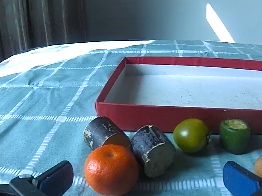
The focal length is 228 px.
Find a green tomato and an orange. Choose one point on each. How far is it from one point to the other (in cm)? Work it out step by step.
Green tomato: pixel (191, 135), depth ≈ 20.8 cm
Orange: pixel (110, 174), depth ≈ 15.9 cm
Difference in the image plane ≈ 7.1 cm
Depth difference = 20.8 - 15.9 = 4.9 cm
Distance = √(difference in the image plane² + depth difference²) = √(7.1² + 4.9²) = 8.6 cm
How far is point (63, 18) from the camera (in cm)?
115.0
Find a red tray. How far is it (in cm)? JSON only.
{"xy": [216, 117], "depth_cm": 22.9}
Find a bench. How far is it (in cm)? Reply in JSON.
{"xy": [1, 109], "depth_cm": 29.9}
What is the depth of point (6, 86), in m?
0.386
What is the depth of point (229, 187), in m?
0.126
